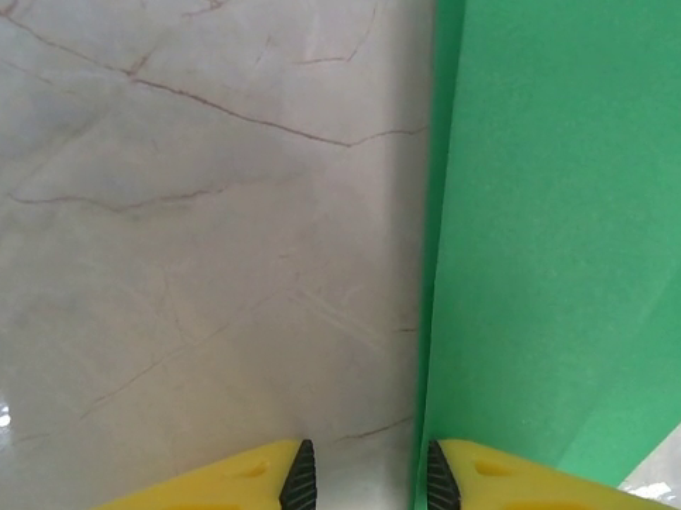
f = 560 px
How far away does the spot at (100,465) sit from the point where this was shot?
3.3 in
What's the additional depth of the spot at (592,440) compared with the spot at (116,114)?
1.5 in
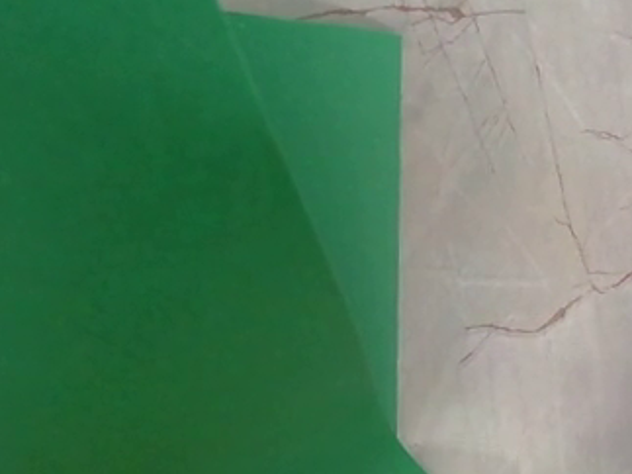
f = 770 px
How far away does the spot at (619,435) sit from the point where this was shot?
5.7 in
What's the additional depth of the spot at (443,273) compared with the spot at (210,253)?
0.9 in
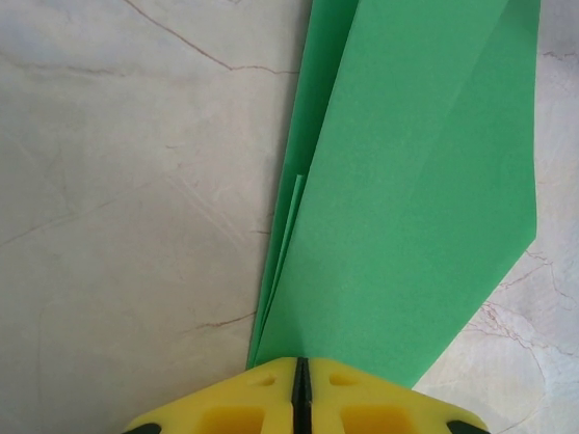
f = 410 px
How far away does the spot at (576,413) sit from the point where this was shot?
8.4 in
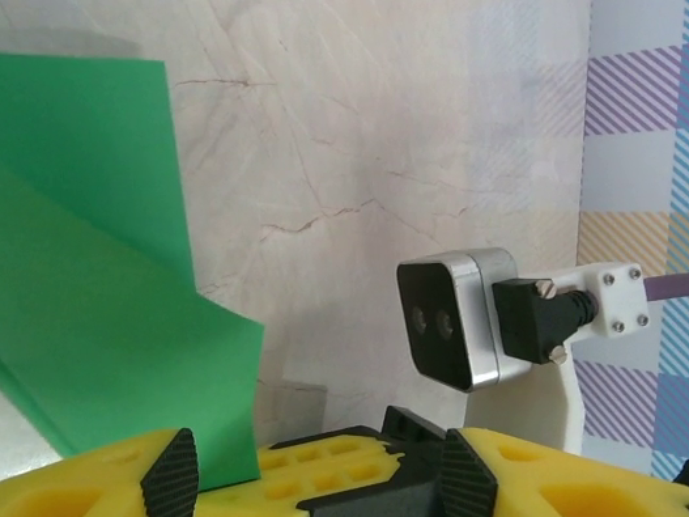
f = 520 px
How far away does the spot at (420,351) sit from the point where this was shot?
7.1 in
